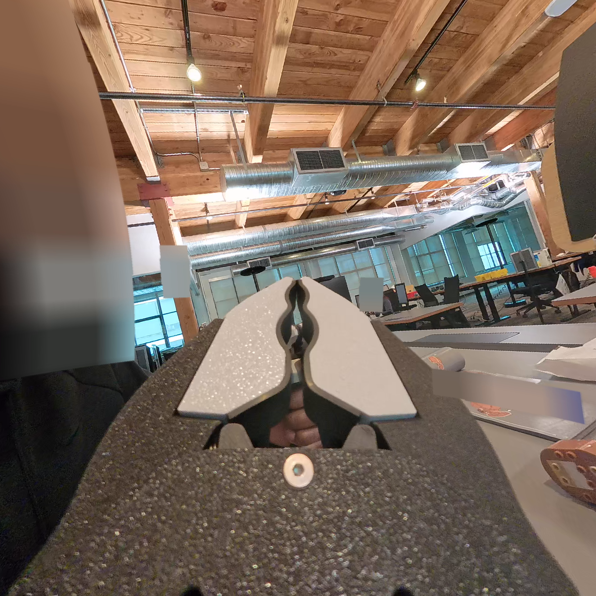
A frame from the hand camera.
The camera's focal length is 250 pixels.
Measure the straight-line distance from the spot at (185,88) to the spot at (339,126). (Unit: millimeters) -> about 1911 mm
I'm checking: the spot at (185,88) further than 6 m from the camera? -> nope
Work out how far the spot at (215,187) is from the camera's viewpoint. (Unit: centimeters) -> about 329.2 cm
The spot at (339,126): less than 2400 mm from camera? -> nope
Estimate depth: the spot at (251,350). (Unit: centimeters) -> about 8.2 cm
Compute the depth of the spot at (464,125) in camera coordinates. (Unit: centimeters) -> about 417.9 cm
